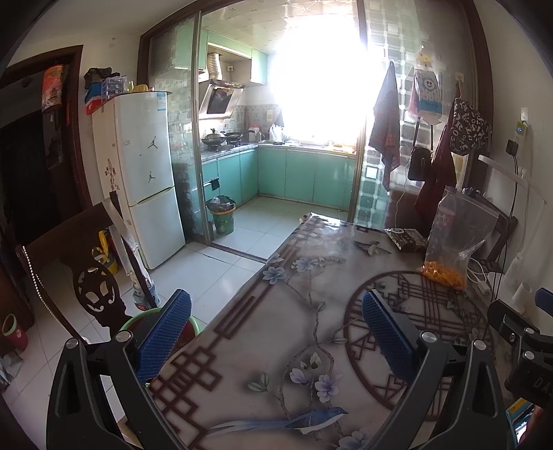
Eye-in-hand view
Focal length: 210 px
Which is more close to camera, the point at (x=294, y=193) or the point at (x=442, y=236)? The point at (x=442, y=236) is in front.
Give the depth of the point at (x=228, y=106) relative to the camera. It's about 8.3 ft away.
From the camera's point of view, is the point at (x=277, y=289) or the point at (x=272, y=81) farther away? The point at (x=272, y=81) is the farther one.
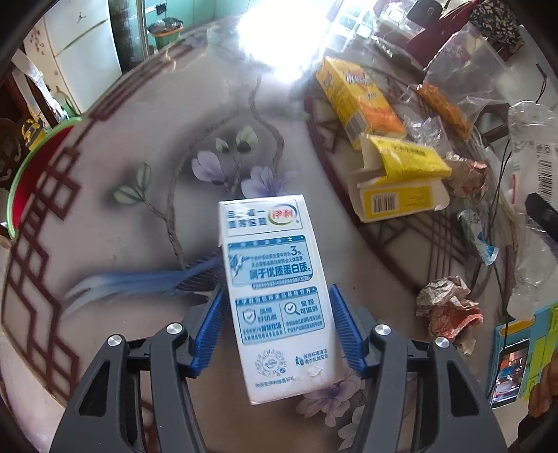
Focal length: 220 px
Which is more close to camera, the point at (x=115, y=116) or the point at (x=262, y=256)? The point at (x=262, y=256) is in front.
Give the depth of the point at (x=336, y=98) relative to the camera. It's about 0.7 ft away.
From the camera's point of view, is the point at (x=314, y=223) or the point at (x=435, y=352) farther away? The point at (x=314, y=223) is the farther one.
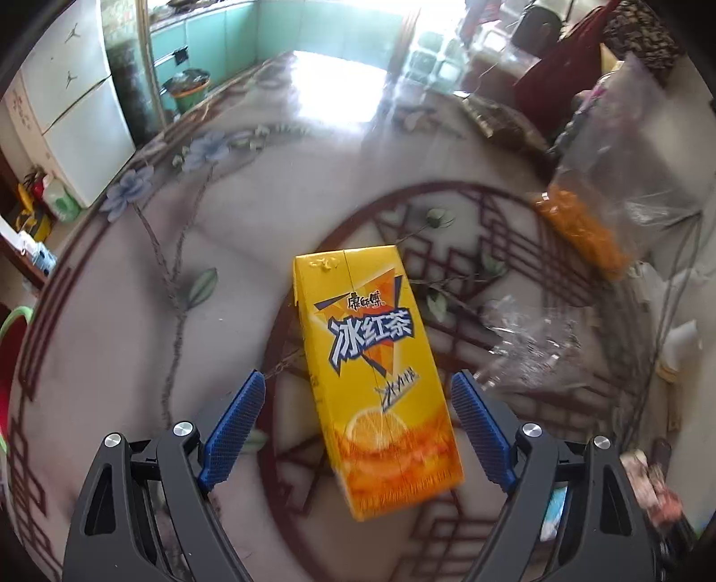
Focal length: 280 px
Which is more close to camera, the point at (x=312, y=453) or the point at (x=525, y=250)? The point at (x=312, y=453) is in front.
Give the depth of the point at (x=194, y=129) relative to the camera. It's about 0.7 ft away.
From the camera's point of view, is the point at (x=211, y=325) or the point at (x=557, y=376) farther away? The point at (x=557, y=376) is the farther one.
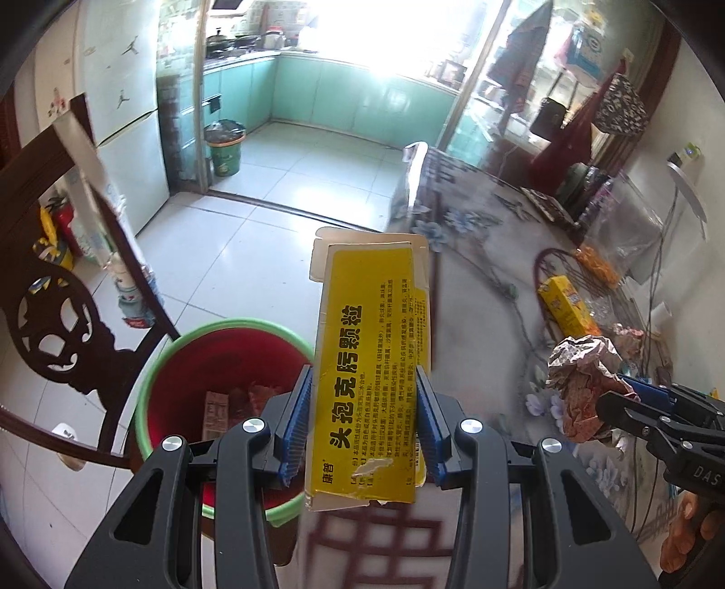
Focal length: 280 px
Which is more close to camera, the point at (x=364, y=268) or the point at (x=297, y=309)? The point at (x=364, y=268) is in front.
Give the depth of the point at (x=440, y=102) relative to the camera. It's about 6.2 ft away.
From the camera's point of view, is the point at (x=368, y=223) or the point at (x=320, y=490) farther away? The point at (x=368, y=223) is the farther one.
